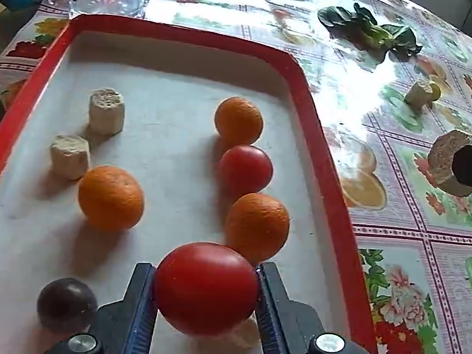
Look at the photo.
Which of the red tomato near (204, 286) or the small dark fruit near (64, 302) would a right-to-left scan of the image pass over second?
The small dark fruit.
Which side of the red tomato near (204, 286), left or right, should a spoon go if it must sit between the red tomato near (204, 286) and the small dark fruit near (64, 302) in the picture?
Left.
